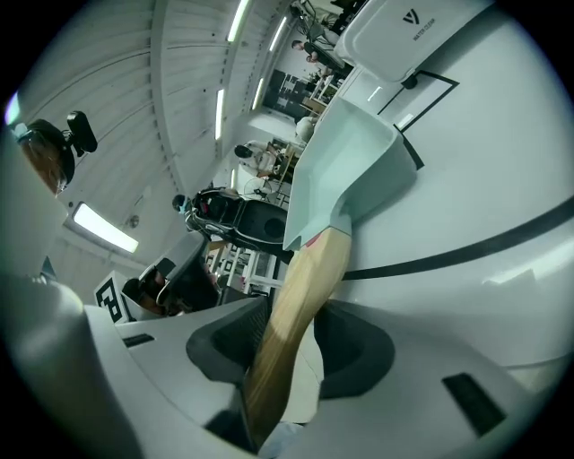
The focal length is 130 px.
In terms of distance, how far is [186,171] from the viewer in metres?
2.777

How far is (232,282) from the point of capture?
9.046ft

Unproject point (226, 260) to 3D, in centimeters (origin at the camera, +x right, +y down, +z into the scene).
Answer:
(-146.1, 66.0, 295.3)

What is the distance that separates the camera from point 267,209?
1.090 meters

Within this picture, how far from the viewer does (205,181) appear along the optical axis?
376.4 centimetres

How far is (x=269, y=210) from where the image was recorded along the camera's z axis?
43.06 inches

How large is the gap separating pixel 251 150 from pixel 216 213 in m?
1.560

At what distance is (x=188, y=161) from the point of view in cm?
271.1

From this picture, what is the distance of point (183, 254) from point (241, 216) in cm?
94.1

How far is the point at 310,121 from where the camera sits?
2222 millimetres

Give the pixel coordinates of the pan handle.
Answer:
(307, 268)

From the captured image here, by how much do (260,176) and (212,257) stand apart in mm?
2073

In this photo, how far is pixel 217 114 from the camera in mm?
2245

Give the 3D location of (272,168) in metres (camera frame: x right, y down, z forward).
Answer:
(-0.293, -1.084, 2.189)
